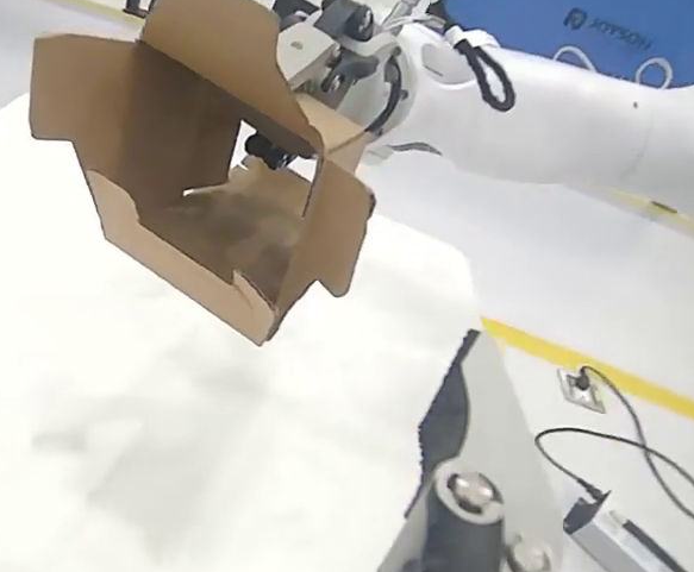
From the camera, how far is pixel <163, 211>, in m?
0.264 metres.
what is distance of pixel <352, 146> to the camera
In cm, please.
23.9 centimetres.
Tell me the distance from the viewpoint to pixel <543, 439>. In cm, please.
159.9 centimetres.
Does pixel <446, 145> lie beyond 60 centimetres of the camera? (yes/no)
No.
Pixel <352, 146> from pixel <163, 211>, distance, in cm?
9.3 centimetres.
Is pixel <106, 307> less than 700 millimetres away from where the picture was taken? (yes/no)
Yes.
